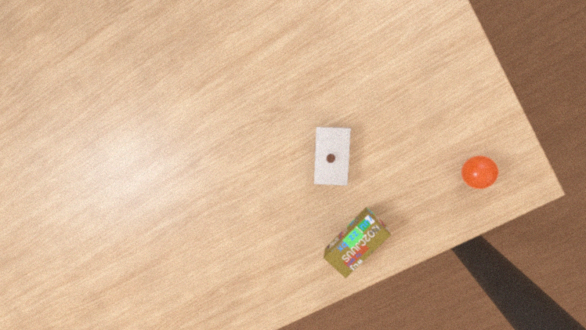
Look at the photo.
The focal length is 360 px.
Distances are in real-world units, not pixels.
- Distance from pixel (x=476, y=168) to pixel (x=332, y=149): 16.7 cm
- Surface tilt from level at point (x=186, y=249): 0°
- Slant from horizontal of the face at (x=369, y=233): 0°
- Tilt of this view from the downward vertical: 12°
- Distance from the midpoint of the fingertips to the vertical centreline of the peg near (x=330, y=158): 2.2 cm
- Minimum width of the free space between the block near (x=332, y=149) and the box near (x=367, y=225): 4.0 cm
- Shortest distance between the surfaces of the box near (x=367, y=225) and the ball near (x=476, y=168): 10.8 cm
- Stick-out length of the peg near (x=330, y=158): 0.6 cm
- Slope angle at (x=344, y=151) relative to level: 0°
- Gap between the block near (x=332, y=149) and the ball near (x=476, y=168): 13.5 cm
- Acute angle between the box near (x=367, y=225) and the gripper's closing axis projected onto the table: 48°
